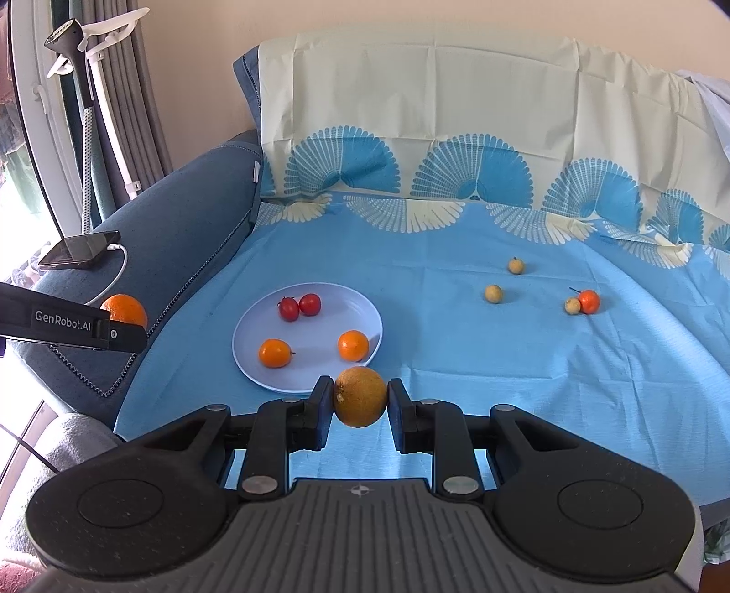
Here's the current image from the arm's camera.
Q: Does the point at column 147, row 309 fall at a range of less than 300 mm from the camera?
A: no
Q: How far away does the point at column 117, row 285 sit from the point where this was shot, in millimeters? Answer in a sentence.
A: The z-distance from the camera to the point at column 117, row 285 is 364 mm.
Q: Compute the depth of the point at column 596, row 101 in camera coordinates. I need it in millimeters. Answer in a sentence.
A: The estimated depth of the point at column 596, row 101 from the camera is 507 mm.
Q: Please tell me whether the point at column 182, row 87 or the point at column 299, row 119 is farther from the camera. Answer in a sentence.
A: Out of the point at column 182, row 87 and the point at column 299, row 119, the one further from the camera is the point at column 182, row 87.
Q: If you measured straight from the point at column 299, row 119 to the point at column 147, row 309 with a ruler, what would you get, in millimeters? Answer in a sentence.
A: The vector from the point at column 299, row 119 to the point at column 147, row 309 has a length of 505 mm.
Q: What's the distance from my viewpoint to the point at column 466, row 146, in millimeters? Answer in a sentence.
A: The estimated depth of the point at column 466, row 146 from the camera is 638 mm.
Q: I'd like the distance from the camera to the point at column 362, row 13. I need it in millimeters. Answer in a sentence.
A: The camera sees the point at column 362, row 13 at a depth of 590 mm.
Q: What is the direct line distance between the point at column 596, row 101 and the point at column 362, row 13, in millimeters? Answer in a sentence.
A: The actual distance between the point at column 596, row 101 and the point at column 362, row 13 is close to 571 mm.
